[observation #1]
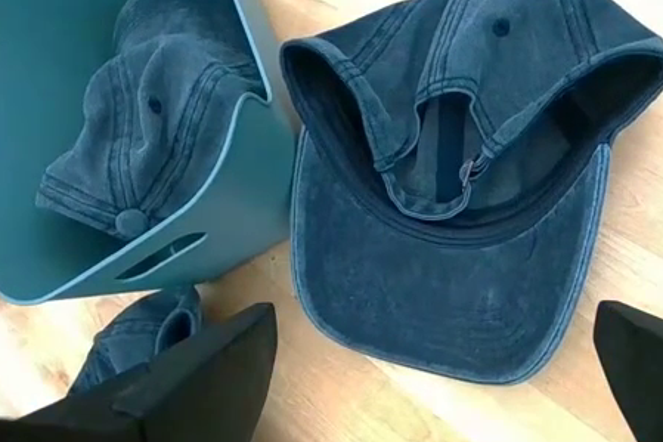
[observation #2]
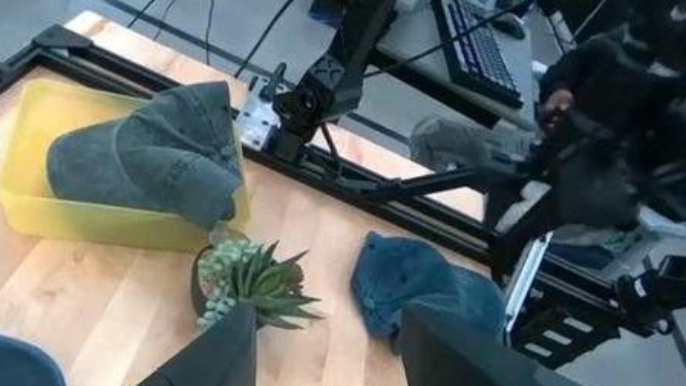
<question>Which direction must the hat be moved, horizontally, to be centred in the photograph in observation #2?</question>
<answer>right</answer>
